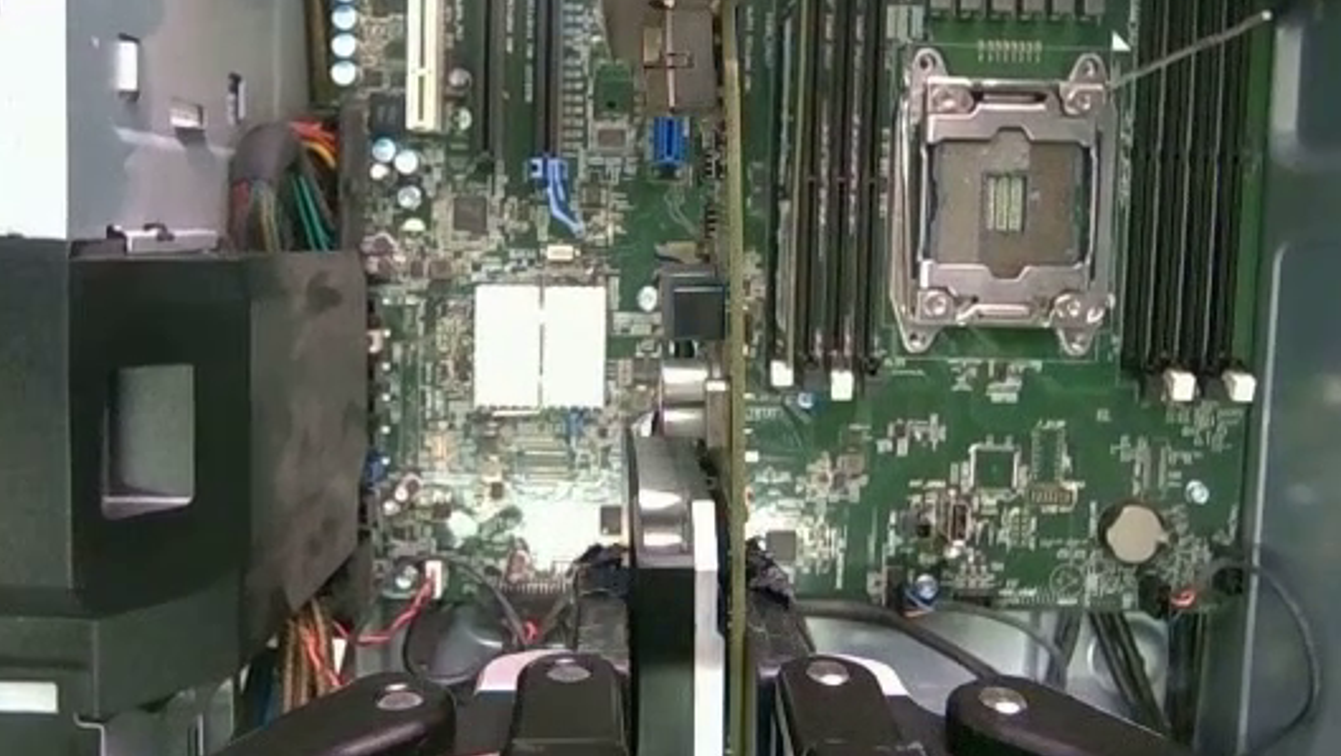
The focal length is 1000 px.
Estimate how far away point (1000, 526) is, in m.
0.350
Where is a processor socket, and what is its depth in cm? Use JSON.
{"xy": [1002, 176], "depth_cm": 33.9}
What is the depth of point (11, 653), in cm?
20.9
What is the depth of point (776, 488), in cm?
34.9
